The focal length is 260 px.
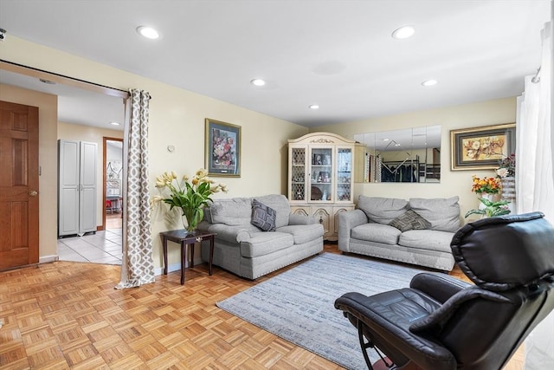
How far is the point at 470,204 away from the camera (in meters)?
3.78

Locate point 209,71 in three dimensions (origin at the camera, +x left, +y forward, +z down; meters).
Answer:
(0.72, 2.78, -1.22)

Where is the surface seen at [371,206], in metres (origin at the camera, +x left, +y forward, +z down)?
(-1.59, 4.31, 0.36)

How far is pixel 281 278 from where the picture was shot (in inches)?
119

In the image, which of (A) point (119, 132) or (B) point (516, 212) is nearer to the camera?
(B) point (516, 212)

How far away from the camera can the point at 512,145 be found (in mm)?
3461

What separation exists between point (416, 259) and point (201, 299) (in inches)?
106

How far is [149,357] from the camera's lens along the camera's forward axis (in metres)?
1.67

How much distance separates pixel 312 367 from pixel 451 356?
3.04ft

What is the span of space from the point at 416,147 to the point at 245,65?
10.3 ft

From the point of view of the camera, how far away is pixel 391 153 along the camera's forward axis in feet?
14.8

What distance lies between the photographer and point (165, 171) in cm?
317

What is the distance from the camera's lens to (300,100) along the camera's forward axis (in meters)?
3.73

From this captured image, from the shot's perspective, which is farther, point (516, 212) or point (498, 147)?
point (498, 147)

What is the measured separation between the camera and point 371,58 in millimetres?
2436

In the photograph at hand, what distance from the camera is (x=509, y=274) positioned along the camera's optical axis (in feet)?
2.78

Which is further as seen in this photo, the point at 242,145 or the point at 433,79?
the point at 242,145

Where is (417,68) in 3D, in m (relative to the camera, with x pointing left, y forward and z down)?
(-1.43, 2.63, -1.19)

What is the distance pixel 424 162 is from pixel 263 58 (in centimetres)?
316

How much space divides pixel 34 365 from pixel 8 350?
1.04ft

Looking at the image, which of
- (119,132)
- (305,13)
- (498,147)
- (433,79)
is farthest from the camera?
(119,132)

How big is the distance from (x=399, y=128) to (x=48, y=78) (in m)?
4.63

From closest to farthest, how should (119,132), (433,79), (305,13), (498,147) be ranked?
(305,13) < (433,79) < (498,147) < (119,132)
